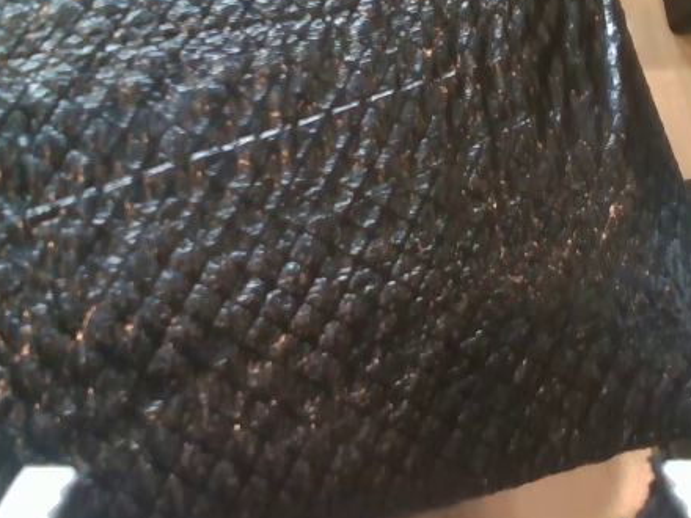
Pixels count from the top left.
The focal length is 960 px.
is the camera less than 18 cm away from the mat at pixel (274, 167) no
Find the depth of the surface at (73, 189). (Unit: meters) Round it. Looks like 0.24 m.
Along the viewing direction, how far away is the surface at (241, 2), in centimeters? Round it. 27 cm from the camera.
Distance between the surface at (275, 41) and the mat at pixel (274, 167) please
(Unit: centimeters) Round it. My estimate is 4 cm.
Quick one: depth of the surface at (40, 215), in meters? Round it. Looks like 0.24 m.
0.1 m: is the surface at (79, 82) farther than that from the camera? yes
